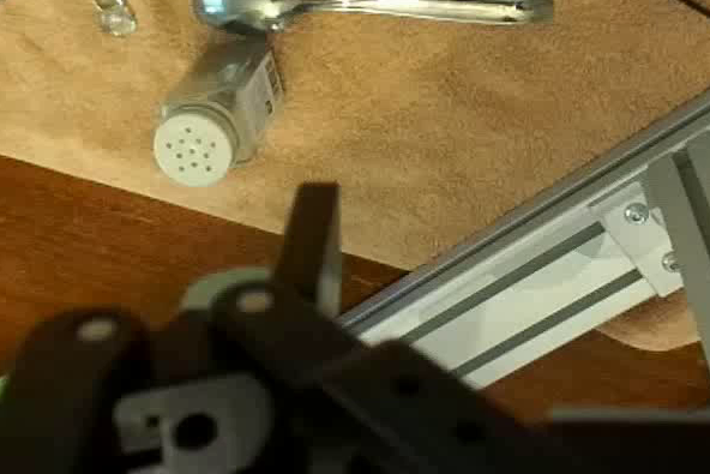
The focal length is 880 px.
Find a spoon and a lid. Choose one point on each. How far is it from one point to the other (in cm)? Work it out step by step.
Spoon: pixel (241, 1), depth: about 50.1 cm
Lid: pixel (193, 145), depth: about 43.2 cm
Gap in the image plane: about 8.1 cm
Depth gap = 50.1 - 43.2 = 6.9 cm
Distance = sqrt(gap in the image plane^2 + depth gap^2) = sqrt(8.1^2 + 6.9^2) = 10.6 cm
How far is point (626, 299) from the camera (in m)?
0.53
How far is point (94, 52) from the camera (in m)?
0.53
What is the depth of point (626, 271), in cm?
52.2
